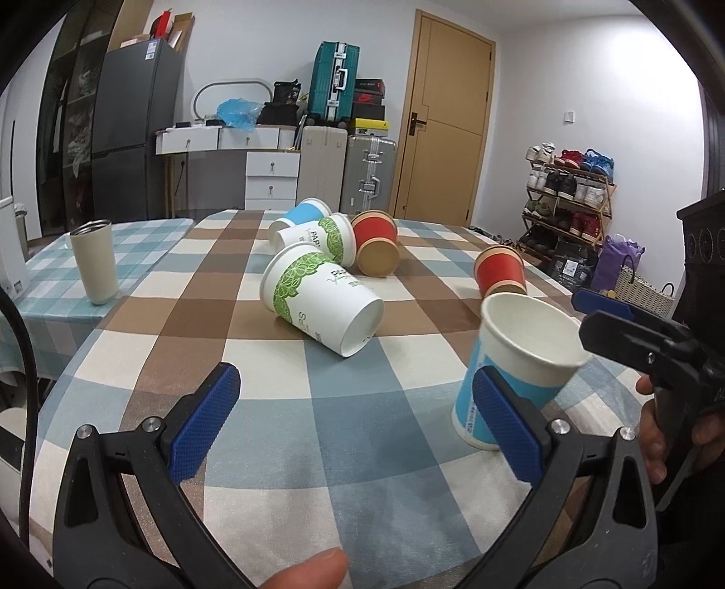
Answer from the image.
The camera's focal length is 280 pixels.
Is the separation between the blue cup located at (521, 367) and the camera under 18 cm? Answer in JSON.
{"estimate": true}

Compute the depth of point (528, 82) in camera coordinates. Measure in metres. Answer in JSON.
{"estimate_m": 1.633}

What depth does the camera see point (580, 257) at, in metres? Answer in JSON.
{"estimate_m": 1.252}

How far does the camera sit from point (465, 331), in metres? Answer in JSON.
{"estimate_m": 0.264}

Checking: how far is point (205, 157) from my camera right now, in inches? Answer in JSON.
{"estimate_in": 69.2}

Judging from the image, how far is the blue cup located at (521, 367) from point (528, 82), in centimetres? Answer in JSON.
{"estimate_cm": 281.9}

